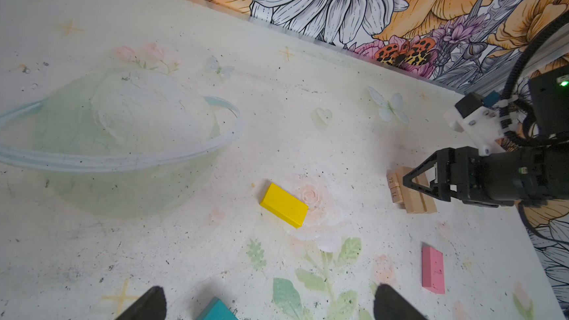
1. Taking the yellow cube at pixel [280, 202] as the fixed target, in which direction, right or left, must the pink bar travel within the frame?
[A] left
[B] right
A
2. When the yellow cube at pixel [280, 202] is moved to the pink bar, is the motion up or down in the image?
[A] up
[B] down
B
